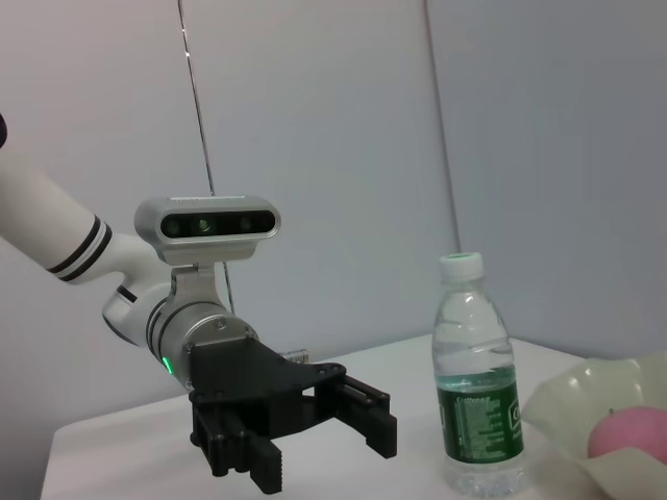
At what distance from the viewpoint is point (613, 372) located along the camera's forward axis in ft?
1.794

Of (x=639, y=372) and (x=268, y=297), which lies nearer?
(x=639, y=372)

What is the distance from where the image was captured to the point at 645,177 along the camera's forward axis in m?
0.641

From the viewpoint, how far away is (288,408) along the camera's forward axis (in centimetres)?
34.7

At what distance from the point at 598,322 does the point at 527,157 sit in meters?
0.216

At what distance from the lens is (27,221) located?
0.478 metres

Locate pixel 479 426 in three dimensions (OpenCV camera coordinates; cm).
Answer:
(10.0, 12.6, 45.6)

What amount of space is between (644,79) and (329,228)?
44.5cm

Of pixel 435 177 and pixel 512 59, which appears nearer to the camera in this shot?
pixel 512 59

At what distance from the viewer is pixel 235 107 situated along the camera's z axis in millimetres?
854

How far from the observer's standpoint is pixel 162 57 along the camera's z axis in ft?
2.680

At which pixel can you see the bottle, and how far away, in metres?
[476,386], 0.456 metres

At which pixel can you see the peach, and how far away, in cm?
(627, 431), 42.5 cm

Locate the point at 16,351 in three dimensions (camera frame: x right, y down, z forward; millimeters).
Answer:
(-391, 121, 768)

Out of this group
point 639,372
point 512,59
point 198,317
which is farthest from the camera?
point 512,59

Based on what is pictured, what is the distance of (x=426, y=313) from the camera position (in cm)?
96.8

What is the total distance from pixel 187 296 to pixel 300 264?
1.508 ft

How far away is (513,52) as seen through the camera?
2.557 ft

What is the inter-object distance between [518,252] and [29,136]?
629mm
